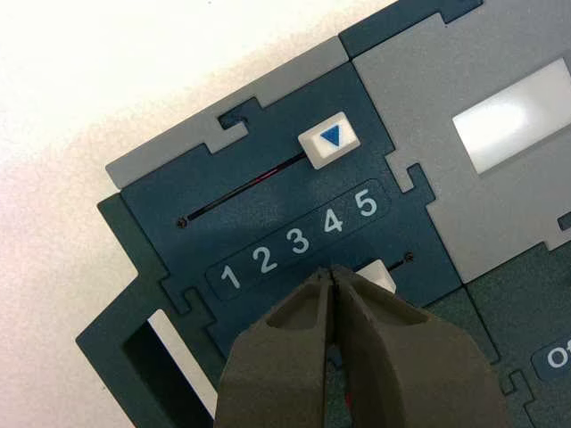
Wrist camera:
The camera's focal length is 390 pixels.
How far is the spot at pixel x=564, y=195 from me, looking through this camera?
The camera is separated from the spot at pixel x=564, y=195 by 147 millimetres.
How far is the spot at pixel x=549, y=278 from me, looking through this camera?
The camera is separated from the spot at pixel x=549, y=278 by 151 millimetres.
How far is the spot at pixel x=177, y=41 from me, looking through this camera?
The camera is separated from the spot at pixel x=177, y=41 by 223 millimetres.
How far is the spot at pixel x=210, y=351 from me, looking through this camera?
The camera is separated from the spot at pixel x=210, y=351 by 155 millimetres.
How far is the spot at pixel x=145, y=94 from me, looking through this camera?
The camera is separated from the spot at pixel x=145, y=94 by 227 millimetres.
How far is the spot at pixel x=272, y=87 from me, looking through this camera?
The camera is separated from the spot at pixel x=272, y=87 by 142 millimetres.
